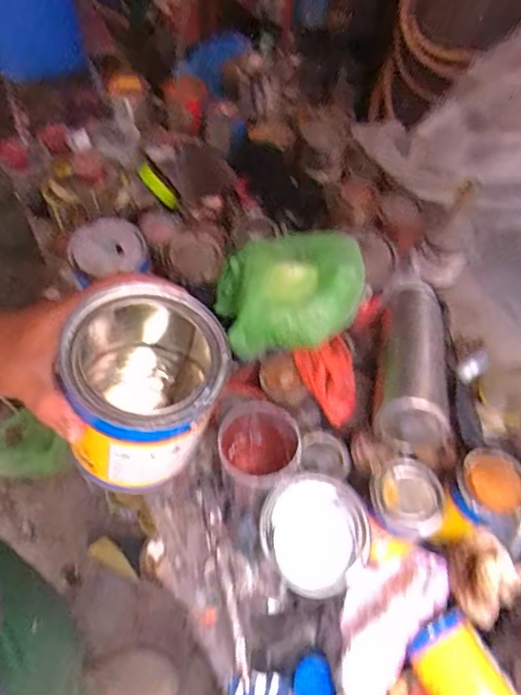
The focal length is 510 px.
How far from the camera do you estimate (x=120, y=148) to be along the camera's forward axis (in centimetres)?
92.5

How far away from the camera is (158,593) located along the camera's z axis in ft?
4.01

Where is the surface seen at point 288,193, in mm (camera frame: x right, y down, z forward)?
(50, -267, 897)

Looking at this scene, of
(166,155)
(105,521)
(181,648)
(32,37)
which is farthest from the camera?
(105,521)

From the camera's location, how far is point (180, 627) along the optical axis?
119.2 centimetres

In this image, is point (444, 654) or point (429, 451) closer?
point (444, 654)

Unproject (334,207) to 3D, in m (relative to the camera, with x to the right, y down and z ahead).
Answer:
(0.122, -0.232, 0.854)

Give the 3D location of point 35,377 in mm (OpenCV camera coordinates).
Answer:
(-141, 19, 323)

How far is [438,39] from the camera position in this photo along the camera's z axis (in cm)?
86.8

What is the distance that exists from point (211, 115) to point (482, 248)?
526 millimetres

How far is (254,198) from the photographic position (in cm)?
81.6

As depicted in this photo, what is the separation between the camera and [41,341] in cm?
33.3

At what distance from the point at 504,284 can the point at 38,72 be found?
1.03 m

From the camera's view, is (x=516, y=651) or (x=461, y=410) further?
(x=461, y=410)

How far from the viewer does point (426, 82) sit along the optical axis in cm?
96.3

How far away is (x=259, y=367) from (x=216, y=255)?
0.16 meters

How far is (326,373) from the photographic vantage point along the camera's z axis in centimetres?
61.3

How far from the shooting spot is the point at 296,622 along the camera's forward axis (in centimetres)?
55.8

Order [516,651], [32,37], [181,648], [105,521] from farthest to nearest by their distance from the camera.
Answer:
[105,521]
[181,648]
[32,37]
[516,651]

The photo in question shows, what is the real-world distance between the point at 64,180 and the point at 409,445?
641mm

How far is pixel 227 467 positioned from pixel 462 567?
0.26 metres

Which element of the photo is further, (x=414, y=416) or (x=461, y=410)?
(x=461, y=410)

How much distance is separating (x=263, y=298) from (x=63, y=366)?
301 millimetres
